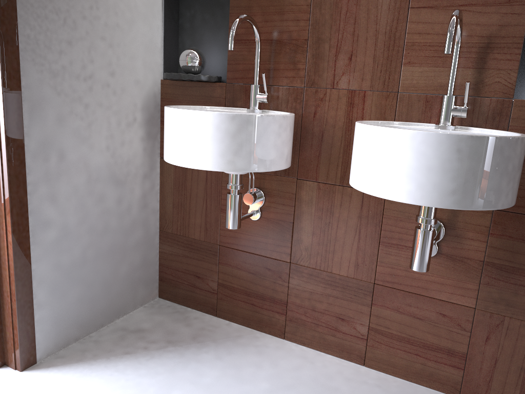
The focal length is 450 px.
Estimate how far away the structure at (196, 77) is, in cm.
175.9
